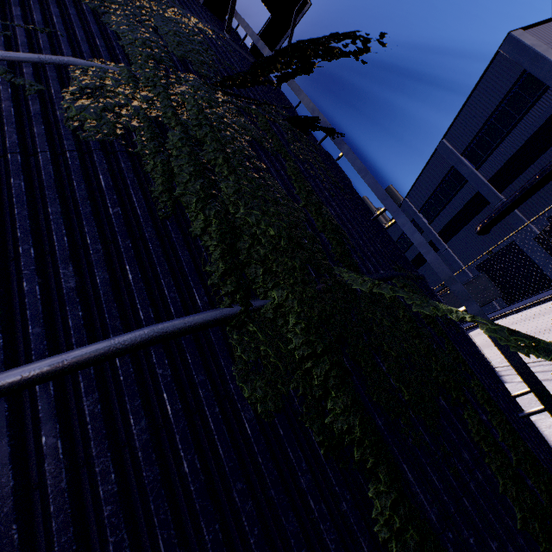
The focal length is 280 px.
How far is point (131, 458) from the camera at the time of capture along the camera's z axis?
4.50 feet

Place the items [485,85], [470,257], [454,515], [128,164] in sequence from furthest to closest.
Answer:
[470,257]
[485,85]
[128,164]
[454,515]

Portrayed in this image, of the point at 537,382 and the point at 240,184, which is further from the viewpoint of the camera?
the point at 537,382

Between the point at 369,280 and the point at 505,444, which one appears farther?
the point at 505,444

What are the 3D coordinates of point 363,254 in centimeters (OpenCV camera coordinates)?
(108, -26, 341)

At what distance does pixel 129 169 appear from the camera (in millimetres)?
2365

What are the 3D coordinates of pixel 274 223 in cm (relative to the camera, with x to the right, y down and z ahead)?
(-1, -46, 245)

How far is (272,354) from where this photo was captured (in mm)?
1896

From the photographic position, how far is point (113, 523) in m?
1.24

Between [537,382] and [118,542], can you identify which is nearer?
[118,542]

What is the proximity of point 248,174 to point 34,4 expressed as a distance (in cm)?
331

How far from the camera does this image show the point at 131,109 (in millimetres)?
2709

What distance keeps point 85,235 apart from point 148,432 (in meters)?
1.36

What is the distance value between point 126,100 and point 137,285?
2.08 m

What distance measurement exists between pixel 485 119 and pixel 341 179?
79.3 ft

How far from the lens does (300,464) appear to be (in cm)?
164

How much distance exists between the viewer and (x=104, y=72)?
9.45 ft

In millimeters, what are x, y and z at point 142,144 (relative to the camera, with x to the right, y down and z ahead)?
(-1230, -1214, 2547)

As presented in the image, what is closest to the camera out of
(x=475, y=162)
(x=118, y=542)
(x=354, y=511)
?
(x=118, y=542)

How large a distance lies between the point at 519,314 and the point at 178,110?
2380 cm

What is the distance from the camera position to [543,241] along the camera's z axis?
17.3m

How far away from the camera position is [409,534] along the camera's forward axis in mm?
1566

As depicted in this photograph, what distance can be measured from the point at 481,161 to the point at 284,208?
90.6ft
